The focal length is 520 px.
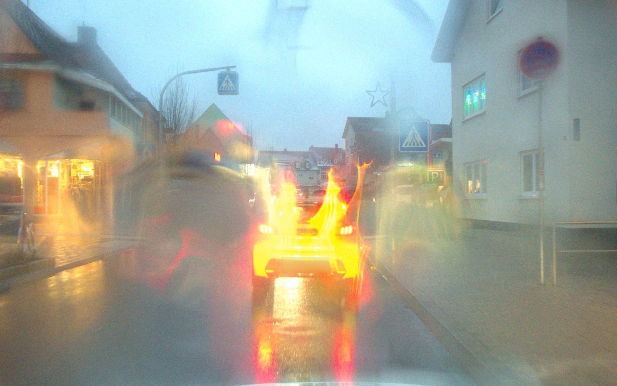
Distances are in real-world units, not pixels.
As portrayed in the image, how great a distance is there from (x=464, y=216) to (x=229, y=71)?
10.2 metres

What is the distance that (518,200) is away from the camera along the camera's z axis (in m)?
15.0

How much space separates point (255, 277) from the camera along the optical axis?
7.63 m

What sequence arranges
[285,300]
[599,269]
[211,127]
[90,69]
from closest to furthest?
[285,300]
[599,269]
[90,69]
[211,127]

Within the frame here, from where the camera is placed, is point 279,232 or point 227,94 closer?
point 279,232

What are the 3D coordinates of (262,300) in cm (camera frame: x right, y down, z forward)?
(-74, 153, 752)

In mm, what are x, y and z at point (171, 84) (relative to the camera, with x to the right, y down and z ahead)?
(-5371, -3771, 19569)

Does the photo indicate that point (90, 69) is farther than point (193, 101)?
Yes

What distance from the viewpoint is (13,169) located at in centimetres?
2447

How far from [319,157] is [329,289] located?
6.02 ft

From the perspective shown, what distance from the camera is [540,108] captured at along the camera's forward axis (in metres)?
13.8

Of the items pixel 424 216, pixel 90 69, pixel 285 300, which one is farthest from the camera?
pixel 90 69

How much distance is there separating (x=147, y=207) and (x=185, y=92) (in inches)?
440

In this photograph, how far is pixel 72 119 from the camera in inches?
995

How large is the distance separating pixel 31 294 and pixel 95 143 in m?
18.5

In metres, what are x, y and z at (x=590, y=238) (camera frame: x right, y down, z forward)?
(6.59, 1.09, 12.33)

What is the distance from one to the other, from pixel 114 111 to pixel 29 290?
23693 mm

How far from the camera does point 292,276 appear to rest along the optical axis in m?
7.58

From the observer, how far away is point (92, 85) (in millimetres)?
25354

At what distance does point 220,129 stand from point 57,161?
173 feet

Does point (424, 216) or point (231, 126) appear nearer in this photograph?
point (424, 216)

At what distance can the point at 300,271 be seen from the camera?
24.8 ft

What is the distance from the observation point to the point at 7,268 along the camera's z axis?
9.90 meters
